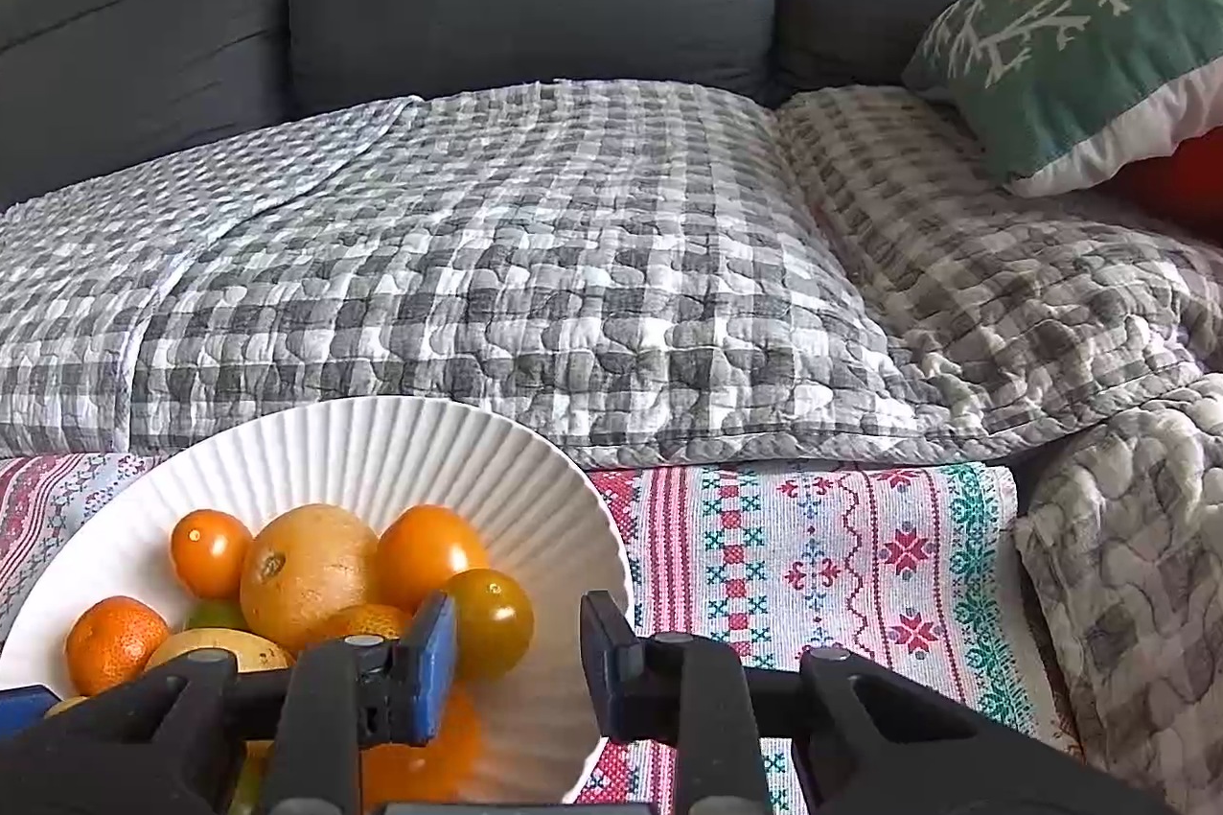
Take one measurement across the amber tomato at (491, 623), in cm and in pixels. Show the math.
True size ≈ 2.9 cm
Edge pixels: (484, 568), (500, 679)
Size in the image = √((500 − 484)² + (679 − 568)²) = 112 px
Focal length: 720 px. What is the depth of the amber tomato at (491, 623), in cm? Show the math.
Distance from the camera = focal length × true size / size in the image = 720 × 2.9 / 112 = 18.6 cm
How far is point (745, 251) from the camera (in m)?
0.301
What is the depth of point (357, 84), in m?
0.714
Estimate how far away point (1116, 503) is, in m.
0.162
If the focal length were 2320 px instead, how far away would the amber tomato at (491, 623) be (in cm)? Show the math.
Distance from the camera = focal length × true size / size in the image = 2320 × 2.9 / 112 = 60.1 cm
